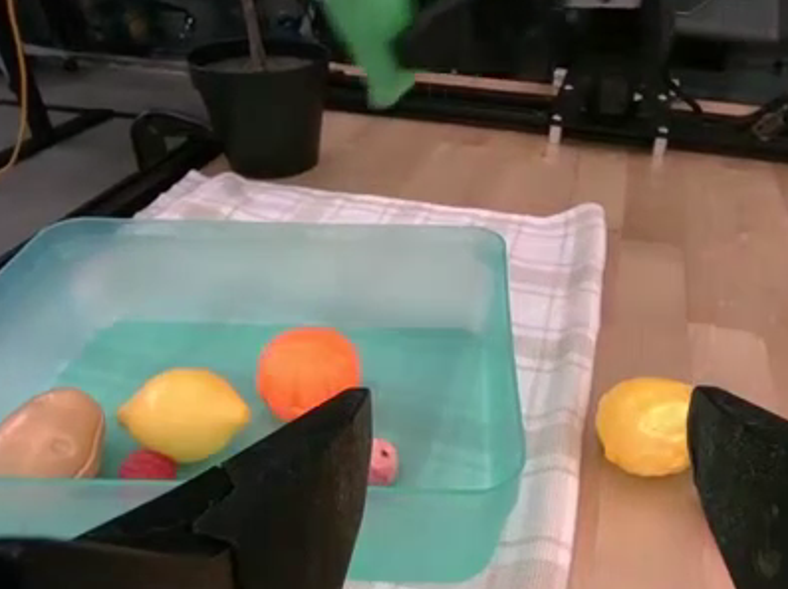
Are my finger tips less than 12 centimeters off from the potato at <46, 433>? True or false? false
Does the lemon at <185, 413> lie closer than 53 centimeters to the tips of the claw? True or false? true
